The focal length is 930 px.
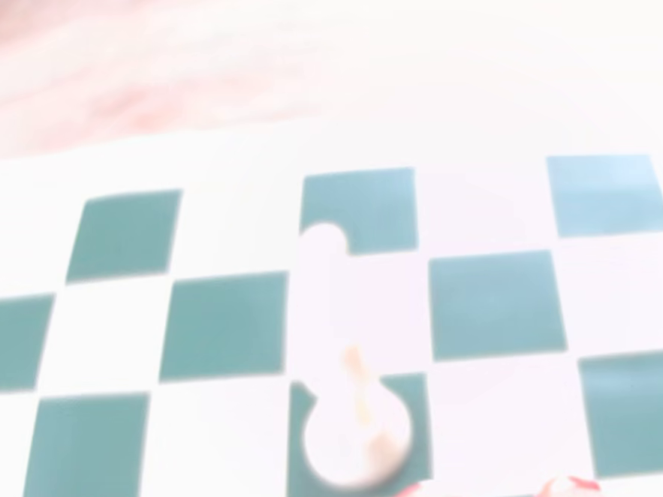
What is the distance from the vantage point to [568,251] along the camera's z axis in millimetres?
258

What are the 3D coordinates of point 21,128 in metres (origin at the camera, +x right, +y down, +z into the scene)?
(-0.122, -0.048, 0.334)

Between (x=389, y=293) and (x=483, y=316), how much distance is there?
27 mm

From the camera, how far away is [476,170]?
28.3 cm

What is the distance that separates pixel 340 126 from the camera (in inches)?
12.00

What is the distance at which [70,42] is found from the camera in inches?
14.58

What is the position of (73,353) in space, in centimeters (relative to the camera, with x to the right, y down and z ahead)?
(-7.6, 2.9, 25.9)

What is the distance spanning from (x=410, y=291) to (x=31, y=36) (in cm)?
23.1

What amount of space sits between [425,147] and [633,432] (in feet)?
0.38

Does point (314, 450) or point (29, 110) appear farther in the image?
point (29, 110)

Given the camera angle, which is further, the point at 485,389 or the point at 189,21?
the point at 189,21

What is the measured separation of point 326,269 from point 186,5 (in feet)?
0.60

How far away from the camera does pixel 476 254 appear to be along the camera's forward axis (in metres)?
0.26

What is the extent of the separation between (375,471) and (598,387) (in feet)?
0.20

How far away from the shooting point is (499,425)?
225 mm

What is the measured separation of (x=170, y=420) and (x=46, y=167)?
0.12 meters

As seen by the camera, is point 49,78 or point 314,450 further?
point 49,78

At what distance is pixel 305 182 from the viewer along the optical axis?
0.949ft

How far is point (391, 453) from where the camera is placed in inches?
8.62

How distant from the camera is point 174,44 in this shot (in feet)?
1.16

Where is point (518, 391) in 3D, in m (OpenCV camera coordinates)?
(0.047, 0.036, 0.231)
